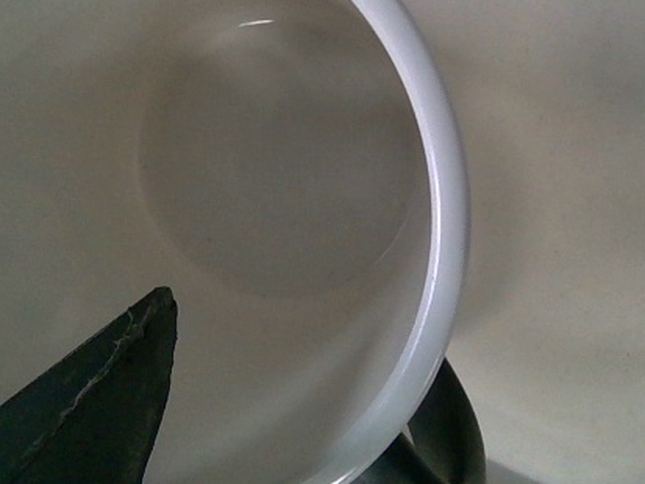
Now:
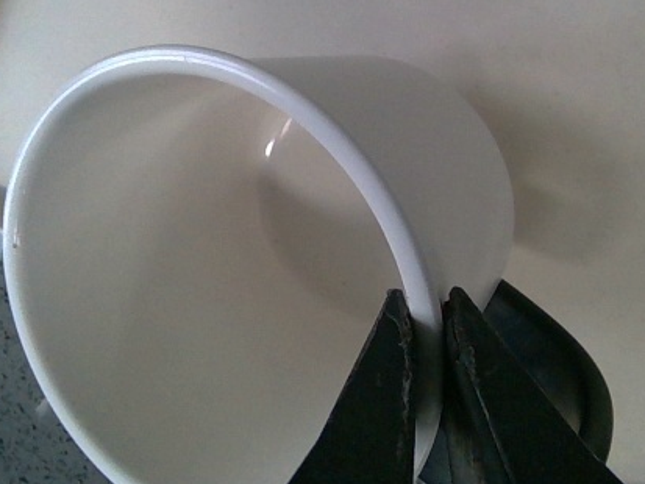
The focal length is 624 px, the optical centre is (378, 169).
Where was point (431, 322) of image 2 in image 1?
on the gripper
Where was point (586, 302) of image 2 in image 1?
[558, 296]
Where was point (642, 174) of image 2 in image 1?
[627, 145]
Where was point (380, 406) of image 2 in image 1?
on the gripper
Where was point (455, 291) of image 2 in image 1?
on the gripper
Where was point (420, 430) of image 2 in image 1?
on the gripper
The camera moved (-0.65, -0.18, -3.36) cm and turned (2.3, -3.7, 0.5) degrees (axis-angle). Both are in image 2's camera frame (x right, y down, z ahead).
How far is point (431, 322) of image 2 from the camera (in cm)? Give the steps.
Same point in image 1: it moves with the camera, so can't triangulate
Depth ≈ 8.9 cm
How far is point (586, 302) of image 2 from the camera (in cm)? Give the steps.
Same point in image 1: (558, 296)
Lens distortion: small
With the camera's turn undone = (558, 296) rotated by (-2.3, 3.7, -0.5) degrees = (606, 324)
Parallax in y = 324 - 302 = 22 px
Pixels from centre = 324 - 169 = 155 px
Depth = (focal length * move down - pixels from centre * move ahead) / parallax = (624 * (-0.18) - 155 * (-3.36)) / 22 = (-112.32 - (-520.8)) / 22 = 408.48 / 22 = 18.6 cm
